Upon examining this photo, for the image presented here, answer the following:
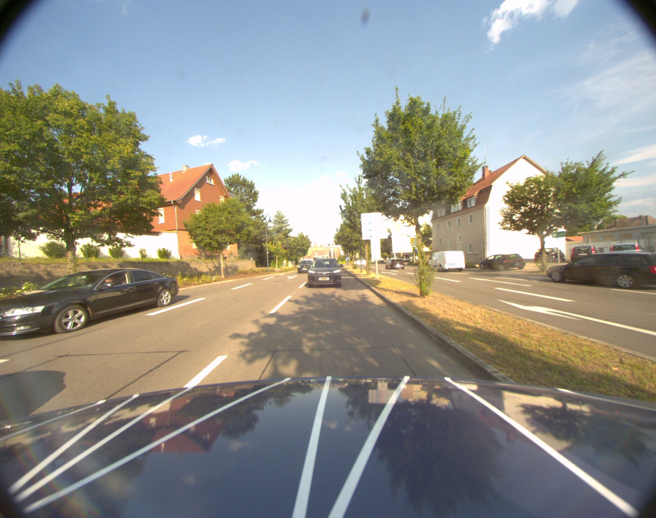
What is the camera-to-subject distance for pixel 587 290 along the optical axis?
934 cm

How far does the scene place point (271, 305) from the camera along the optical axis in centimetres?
860

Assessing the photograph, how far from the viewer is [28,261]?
1483 cm

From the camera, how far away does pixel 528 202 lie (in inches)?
715

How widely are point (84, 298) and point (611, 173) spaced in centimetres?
2494

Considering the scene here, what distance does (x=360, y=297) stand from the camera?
9.70 meters

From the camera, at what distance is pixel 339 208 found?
18.5 metres

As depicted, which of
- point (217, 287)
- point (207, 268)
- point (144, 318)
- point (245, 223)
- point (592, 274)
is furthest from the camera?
point (207, 268)

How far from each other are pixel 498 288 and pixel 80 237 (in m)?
19.0

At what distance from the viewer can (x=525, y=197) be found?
52.8 ft

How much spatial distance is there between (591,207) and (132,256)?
34990 mm

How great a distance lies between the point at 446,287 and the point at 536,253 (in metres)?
19.7

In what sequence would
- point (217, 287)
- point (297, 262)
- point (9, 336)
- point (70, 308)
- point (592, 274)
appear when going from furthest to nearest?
point (297, 262), point (217, 287), point (592, 274), point (70, 308), point (9, 336)

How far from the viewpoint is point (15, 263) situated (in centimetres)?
1325

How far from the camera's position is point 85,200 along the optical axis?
31.6 feet

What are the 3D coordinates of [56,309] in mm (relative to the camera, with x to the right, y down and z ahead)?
(-6215, 1094, 5241)

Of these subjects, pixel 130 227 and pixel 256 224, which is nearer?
pixel 130 227

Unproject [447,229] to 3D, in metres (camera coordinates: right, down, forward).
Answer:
(18.27, -4.98, 35.68)

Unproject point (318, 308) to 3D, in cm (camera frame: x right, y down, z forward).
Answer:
(-36, 160, 785)

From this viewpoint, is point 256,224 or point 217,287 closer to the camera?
point 217,287

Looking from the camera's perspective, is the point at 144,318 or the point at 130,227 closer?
the point at 144,318

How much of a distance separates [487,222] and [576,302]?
896 inches

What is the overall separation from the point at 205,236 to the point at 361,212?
1259cm
